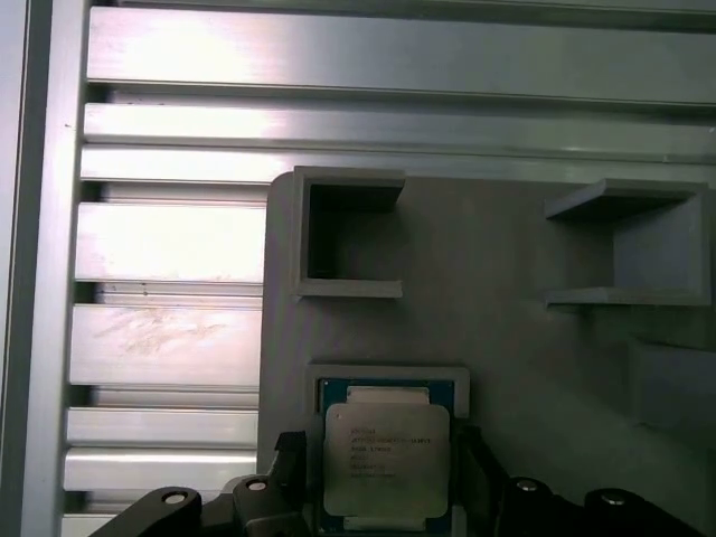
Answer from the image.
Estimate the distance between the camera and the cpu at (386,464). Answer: about 149 mm
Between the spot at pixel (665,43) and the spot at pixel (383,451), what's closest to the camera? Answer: the spot at pixel (383,451)
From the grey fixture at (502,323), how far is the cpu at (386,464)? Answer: about 67 mm
